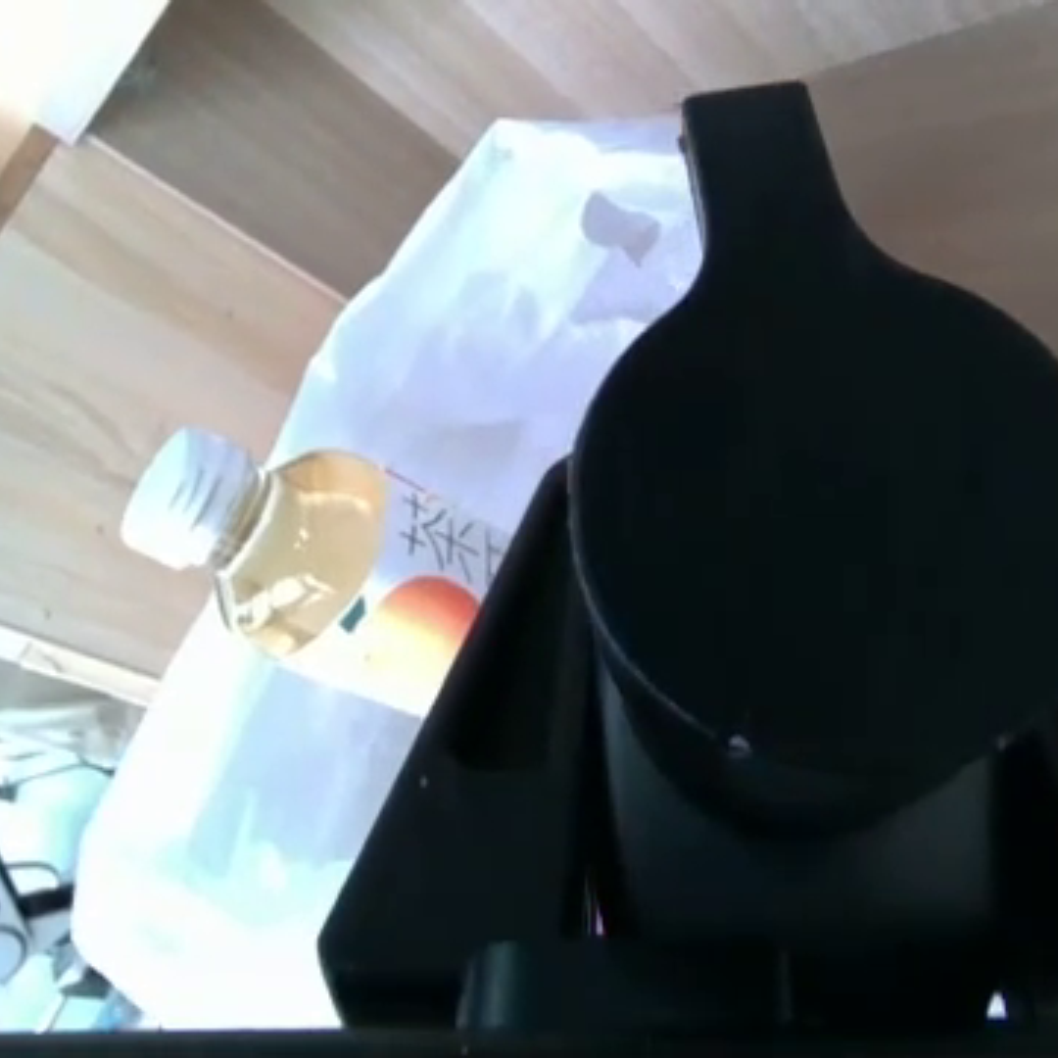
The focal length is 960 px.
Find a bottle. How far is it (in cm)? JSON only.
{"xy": [348, 559], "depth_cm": 28.3}
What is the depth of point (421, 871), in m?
0.072
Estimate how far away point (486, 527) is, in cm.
33.1
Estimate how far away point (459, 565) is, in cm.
30.5
